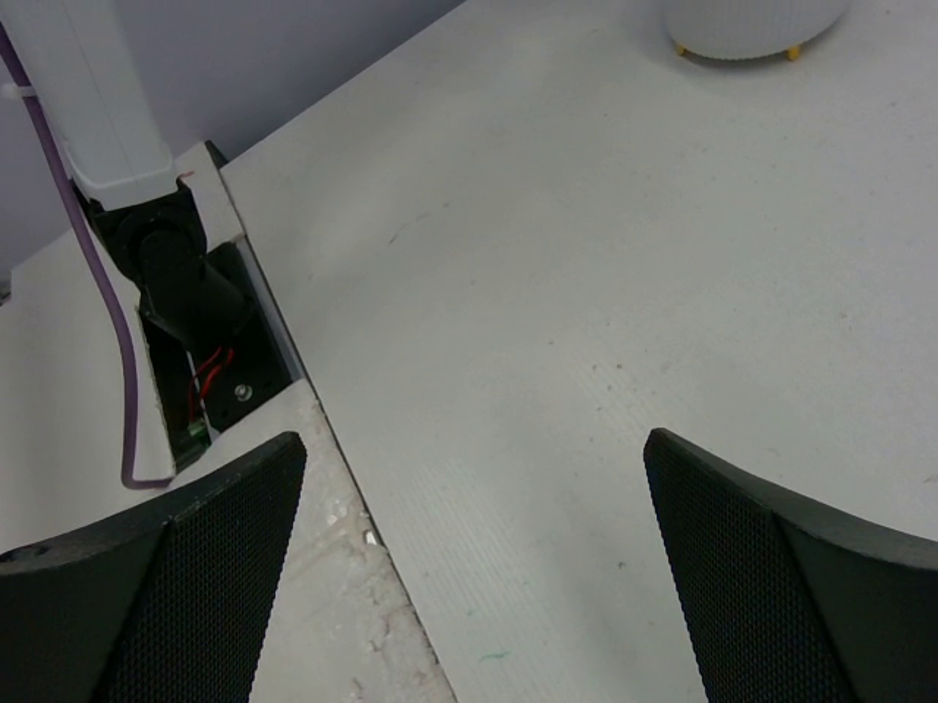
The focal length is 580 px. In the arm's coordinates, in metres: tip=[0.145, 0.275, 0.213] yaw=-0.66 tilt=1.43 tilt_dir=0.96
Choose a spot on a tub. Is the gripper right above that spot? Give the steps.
Tub: at (755, 27)
Going straight down, the gripper lands at: (599, 574)
Gap right in the image ≈ 0.160 m
Gap up in the image ≈ 0.360 m
Image right, in the arm's axes = (cos(yaw), sin(yaw)) = (cos(-0.66), sin(-0.66)) = (0.790, -0.613)
Image up, in the arm's axes = (-sin(yaw), cos(yaw)) = (0.613, 0.790)
Move = gap right · image right + gap up · image up = 0.160 · (0.790, -0.613) + 0.360 · (0.613, 0.790) = (0.347, 0.186) m
Target = tip + move = (0.145, 0.275) + (0.347, 0.186) = (0.492, 0.461) m
Length of the move = √(0.347² + 0.186²) = 0.394 m
Lined up (within 0.02 m)? 0.394 ≥ 0.02, so no
